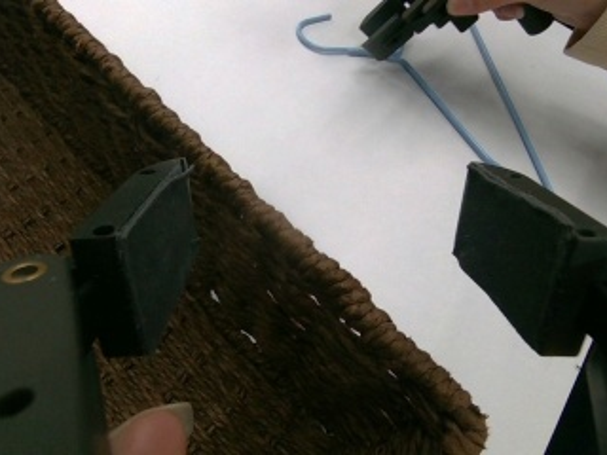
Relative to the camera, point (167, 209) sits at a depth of 10 cm.
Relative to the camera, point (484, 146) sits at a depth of 35 cm.
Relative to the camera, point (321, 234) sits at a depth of 27 cm.
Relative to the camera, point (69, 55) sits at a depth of 17 cm.
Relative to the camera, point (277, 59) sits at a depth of 35 cm.
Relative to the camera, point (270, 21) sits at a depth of 38 cm.
